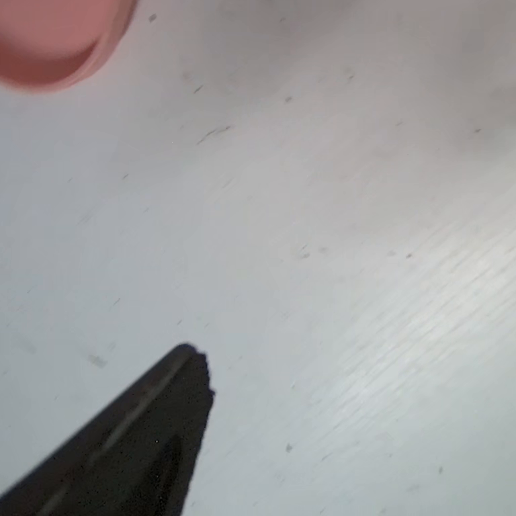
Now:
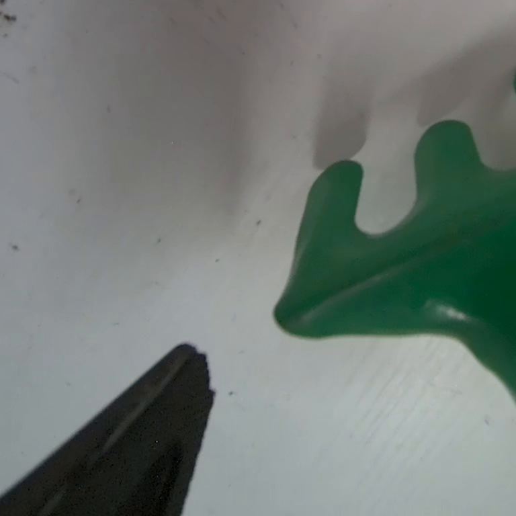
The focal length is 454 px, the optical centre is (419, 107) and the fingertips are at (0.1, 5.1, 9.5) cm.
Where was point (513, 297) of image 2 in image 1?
out of view
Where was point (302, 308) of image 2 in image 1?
out of view
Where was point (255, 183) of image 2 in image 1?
[483, 102]
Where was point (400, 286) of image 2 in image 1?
out of view
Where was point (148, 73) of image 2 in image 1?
[437, 0]
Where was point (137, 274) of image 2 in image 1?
[371, 144]
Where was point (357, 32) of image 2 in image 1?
out of view
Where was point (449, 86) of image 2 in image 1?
out of view
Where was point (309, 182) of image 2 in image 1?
out of view
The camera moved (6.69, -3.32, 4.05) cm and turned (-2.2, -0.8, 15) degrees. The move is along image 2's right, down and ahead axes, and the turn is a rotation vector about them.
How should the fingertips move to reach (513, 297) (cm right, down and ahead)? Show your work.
Match in image 1: out of view, so can't triangulate
Depth ~ 8.2 cm
Right of the camera ~ 1.7 cm
Down from the camera ~ 3.2 cm
Offset = (right, down, depth) - fingertips = (1.7, 3.2, 8.2) - (0.1, 5.1, 9.5) = (1.6, -1.9, -1.3) cm
Is that point where the fingertips would close? no
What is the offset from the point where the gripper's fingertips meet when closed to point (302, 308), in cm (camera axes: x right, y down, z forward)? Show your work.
Match in image 1: out of view, so can't triangulate
Depth ~ 8.2 cm
Right of the camera ~ -2.1 cm
Down from the camera ~ 3.4 cm
Offset = (right, down, depth) - fingertips = (-2.1, 3.4, 8.2) - (0.1, 5.1, 9.5) = (-2.2, -1.7, -1.3) cm
Is that point where the fingertips would close? no
